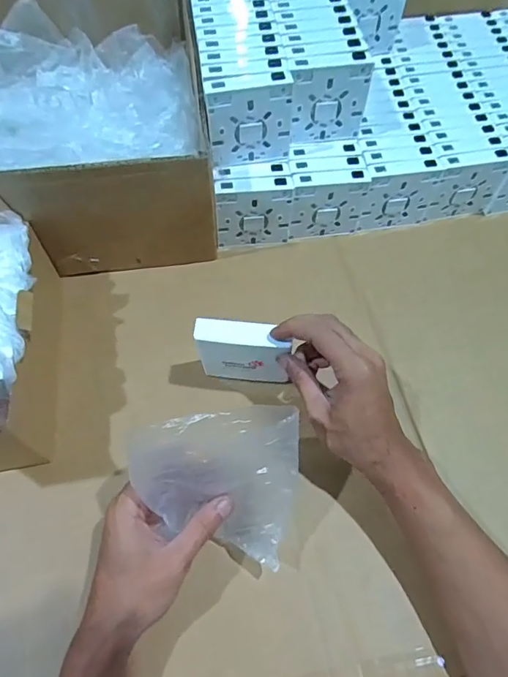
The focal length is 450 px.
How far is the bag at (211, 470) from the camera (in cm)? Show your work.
Endpoints: (128, 476), (298, 476)
Real size: about 12.8 cm
Apparent size = 298 - 128 = 170 px
Depth = focal length * real size / apparent size = 450 * 12.8 / 170 = 33.9 cm
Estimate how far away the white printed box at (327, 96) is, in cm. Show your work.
Endpoints: (332, 53), (332, 140)
Real size: about 9.4 cm
Apparent size = 140 - 53 = 87 px
Depth = focal length * real size / apparent size = 450 * 9.4 / 87 = 48.6 cm
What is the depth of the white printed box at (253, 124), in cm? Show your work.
Endpoints: (246, 74), (246, 163)
Real size: about 9.2 cm
Apparent size = 163 - 74 = 89 px
Depth = focal length * real size / apparent size = 450 * 9.2 / 89 = 46.5 cm
